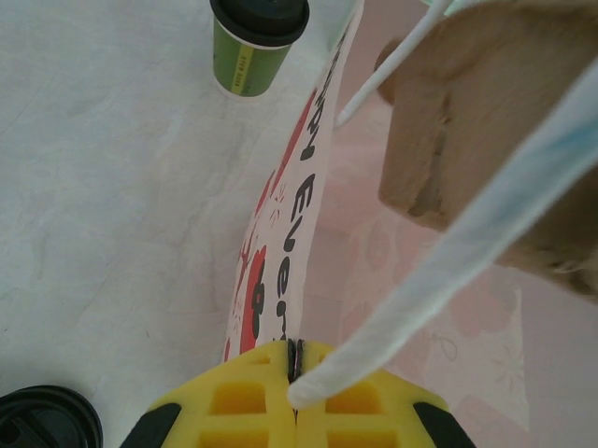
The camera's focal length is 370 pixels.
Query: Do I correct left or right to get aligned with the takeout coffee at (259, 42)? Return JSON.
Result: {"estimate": "left"}
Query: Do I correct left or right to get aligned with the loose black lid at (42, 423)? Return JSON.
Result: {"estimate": "left"}
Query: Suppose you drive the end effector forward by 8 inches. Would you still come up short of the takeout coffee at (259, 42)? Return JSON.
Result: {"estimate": true}
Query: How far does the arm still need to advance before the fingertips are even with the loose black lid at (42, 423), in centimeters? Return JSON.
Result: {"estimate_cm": 10.1}
